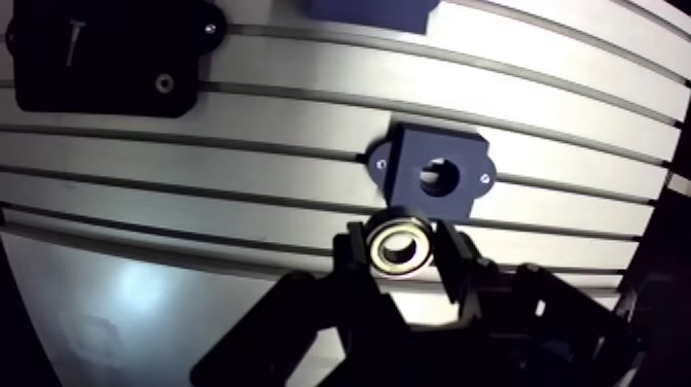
The camera is separated from the surface at [173, 302] by 39.8 centimeters.
In terms of distance to the camera, between the surface at [95, 284] and the surface at [220, 36] the larger belongs to the surface at [95, 284].
Looking through the camera, the surface at [62, 114] is about 32.2 centimeters away.
The picture puts the surface at [70, 138] at a depth of 33.1 centimeters.
